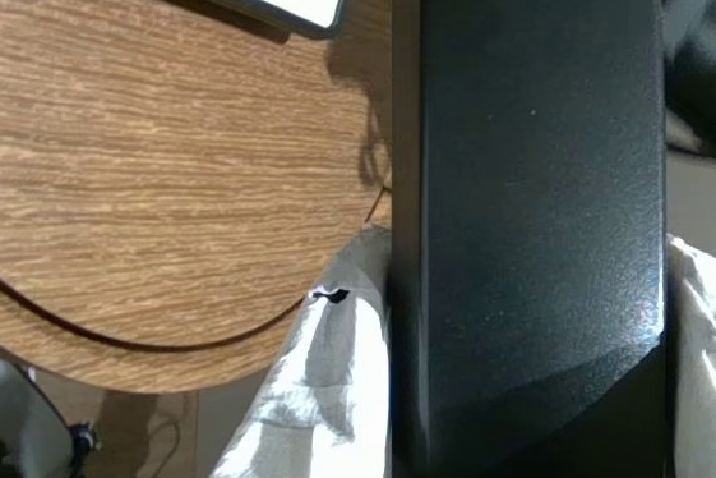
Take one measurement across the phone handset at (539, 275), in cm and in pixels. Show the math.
True span ≈ 3.0 cm
Edges: (393, 277), (662, 275)
Apparent span = sqrt((662 - 393)^2 + (277 - 275)^2) = 269 px
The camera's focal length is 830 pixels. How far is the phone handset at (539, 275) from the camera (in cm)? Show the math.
Depth = focal length * true span / apparent span = 830 * 3.0 / 269 = 9.3 cm
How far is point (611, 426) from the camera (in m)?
0.092
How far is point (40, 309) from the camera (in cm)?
31.5
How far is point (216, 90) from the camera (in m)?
0.374
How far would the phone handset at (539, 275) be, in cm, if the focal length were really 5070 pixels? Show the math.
Depth = focal length * true span / apparent span = 5070 * 3.0 / 269 = 56.5 cm
